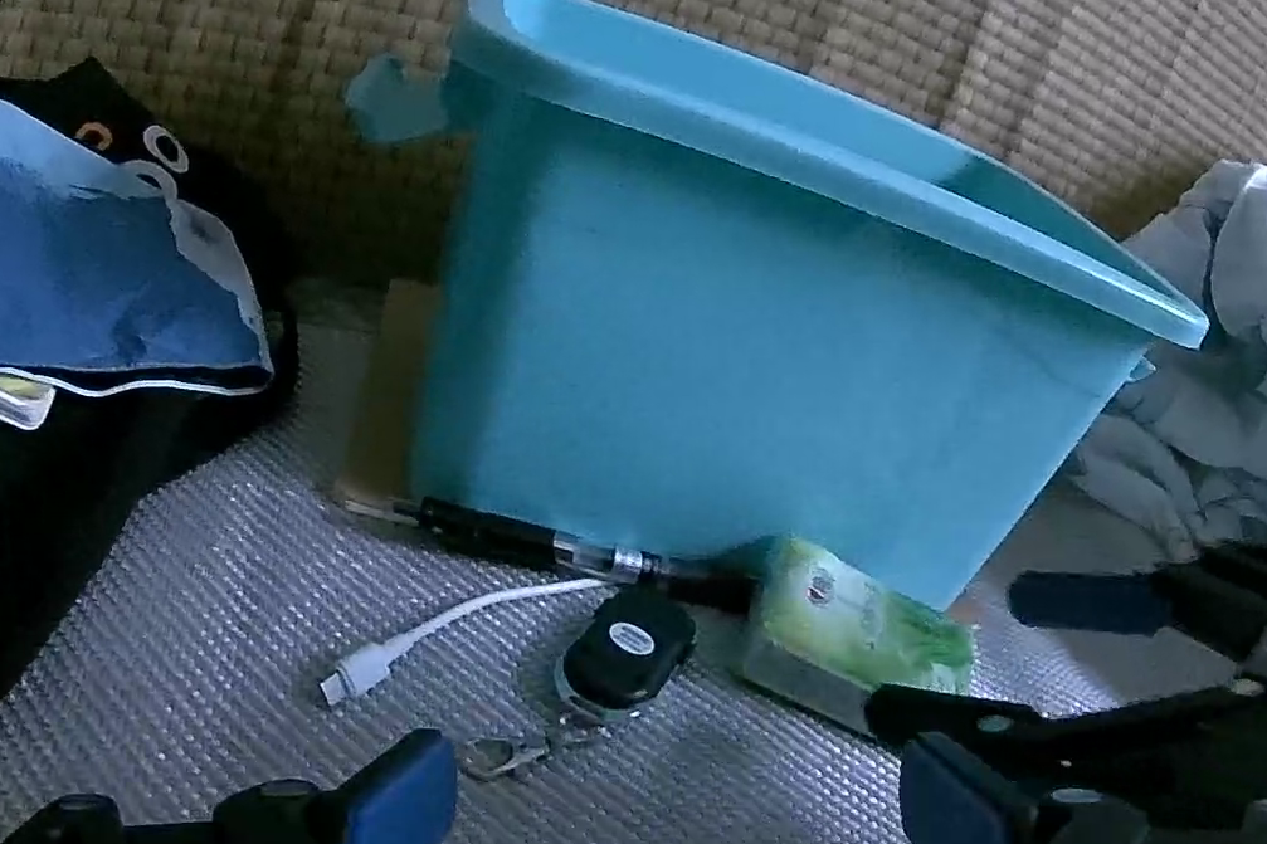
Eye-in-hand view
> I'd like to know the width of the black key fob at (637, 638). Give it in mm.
28 millimetres
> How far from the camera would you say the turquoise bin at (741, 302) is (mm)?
251 millimetres
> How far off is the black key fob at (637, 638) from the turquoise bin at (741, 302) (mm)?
99 millimetres
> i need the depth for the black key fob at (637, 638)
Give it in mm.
268 millimetres
